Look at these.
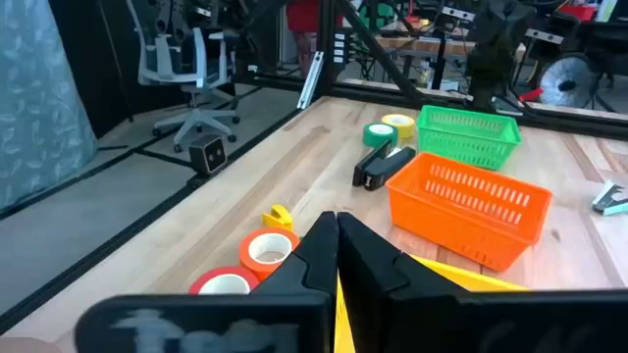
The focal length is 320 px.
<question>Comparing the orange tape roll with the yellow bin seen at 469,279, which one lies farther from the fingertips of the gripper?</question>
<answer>orange tape roll</answer>
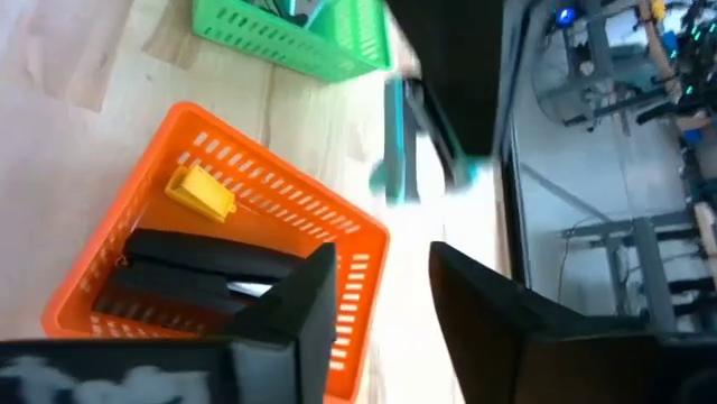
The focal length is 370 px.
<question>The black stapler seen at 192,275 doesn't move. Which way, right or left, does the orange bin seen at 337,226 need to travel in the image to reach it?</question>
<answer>left</answer>
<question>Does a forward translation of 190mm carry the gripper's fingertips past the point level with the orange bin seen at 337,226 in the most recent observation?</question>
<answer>yes</answer>
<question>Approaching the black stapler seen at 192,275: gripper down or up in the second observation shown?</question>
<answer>down</answer>
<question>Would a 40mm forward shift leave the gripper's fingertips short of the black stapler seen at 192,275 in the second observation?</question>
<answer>yes</answer>
